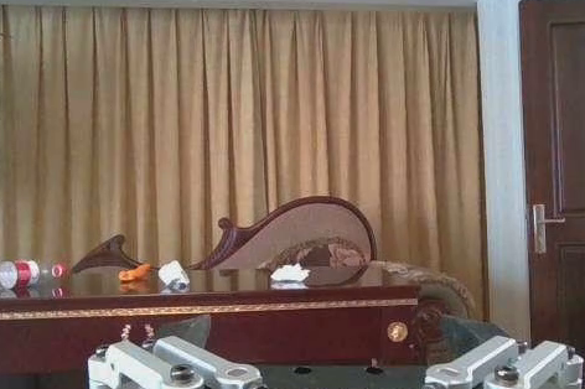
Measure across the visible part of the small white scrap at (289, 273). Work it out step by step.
True size ≈ 8.5 cm
Endpoints: (273, 273), (309, 273)
Size in pixels = 309 - 273 = 36 px
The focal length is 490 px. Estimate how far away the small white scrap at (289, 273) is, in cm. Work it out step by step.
Distance from the camera = focal length · true size / size in pixels = 490 · 8.5 / 36 = 115.7 cm
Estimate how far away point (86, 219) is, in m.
3.040
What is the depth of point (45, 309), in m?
0.973
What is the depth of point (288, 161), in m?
3.199
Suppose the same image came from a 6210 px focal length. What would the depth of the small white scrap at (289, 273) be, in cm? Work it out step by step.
Distance from the camera = focal length · true size / size in pixels = 6210 · 8.5 / 36 = 1466.2 cm
